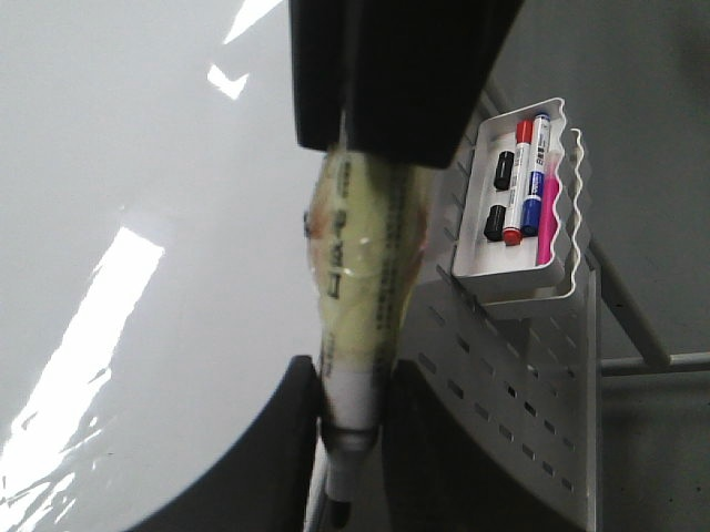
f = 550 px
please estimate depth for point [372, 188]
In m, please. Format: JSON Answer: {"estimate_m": 0.096}
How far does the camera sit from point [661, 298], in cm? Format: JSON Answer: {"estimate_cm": 115.6}
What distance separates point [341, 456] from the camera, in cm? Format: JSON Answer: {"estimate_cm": 10.4}
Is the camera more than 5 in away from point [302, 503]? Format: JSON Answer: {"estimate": false}
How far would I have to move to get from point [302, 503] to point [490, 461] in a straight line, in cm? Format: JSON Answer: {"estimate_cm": 2.7}
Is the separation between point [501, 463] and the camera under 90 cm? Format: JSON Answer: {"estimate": true}
